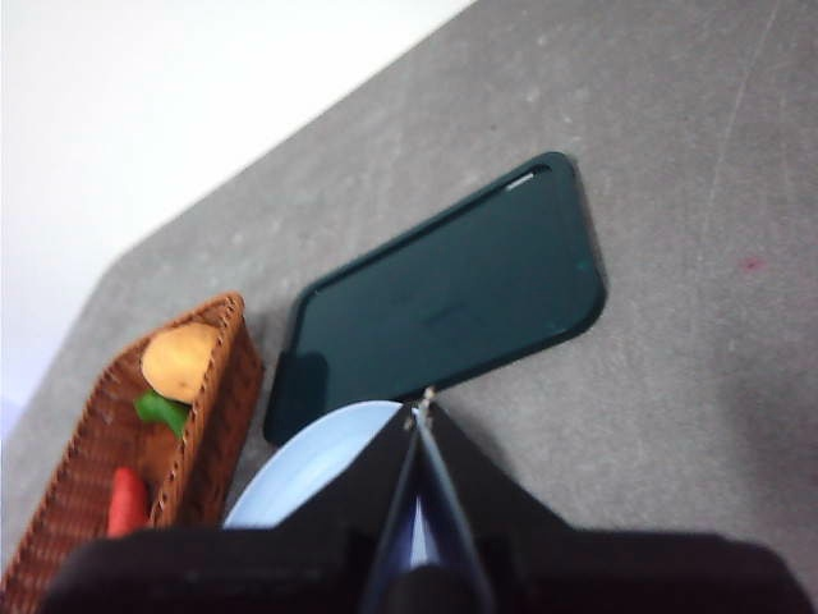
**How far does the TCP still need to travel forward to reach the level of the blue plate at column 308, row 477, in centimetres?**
19.4

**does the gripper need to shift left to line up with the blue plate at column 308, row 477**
yes

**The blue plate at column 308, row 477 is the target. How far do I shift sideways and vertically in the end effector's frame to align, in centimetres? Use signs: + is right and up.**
[-7.0, -16.0]

